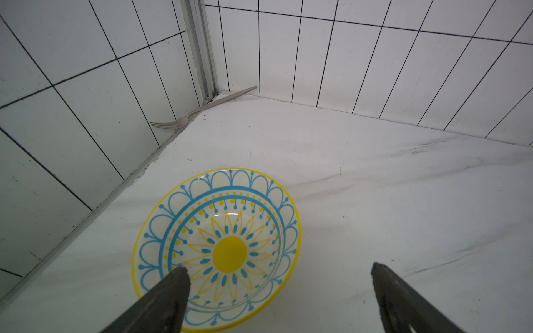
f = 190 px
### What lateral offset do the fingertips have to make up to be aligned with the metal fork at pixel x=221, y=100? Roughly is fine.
left: 4 inches

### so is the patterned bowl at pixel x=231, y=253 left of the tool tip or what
yes

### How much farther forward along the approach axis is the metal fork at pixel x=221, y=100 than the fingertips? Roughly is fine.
around 13 inches

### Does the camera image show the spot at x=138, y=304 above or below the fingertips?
below

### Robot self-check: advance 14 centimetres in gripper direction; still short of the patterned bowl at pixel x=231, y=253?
no

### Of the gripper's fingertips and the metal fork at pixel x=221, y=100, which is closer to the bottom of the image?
the gripper's fingertips

